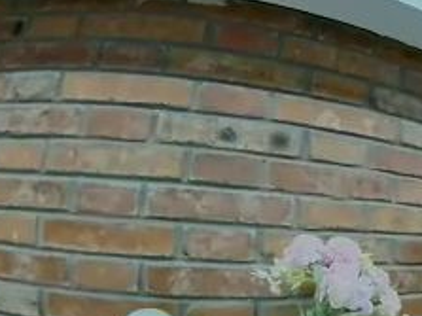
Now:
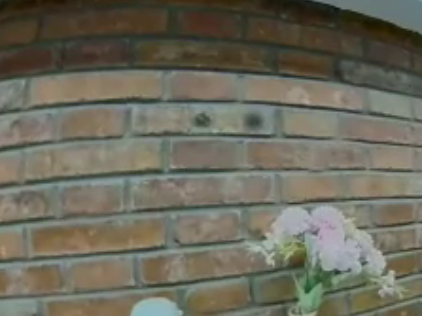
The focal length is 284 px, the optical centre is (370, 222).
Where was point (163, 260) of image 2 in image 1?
[169, 270]
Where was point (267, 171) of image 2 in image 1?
[288, 193]
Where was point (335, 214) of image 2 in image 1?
[352, 247]
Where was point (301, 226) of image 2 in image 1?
[313, 256]
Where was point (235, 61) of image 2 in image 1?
[268, 78]
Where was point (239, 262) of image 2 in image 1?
[246, 284]
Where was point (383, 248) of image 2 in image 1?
[400, 288]
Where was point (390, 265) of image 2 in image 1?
[405, 308]
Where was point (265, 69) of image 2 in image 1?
[298, 89]
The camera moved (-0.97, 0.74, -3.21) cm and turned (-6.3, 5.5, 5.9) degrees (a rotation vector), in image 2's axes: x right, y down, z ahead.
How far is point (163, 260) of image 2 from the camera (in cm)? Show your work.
Match in image 1: (169, 270)
Lens distortion: too large to triangulate
Depth ≈ 38.7 cm
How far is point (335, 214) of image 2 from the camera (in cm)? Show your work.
Match in image 1: (352, 247)
Lens distortion: small
Without the rotation = (352, 247) rotated by (6.3, -5.5, -5.9) degrees = (326, 219)
Parallax in x = 326 - 335 = -9 px, too small to triangulate
Depth ≈ 41.6 cm
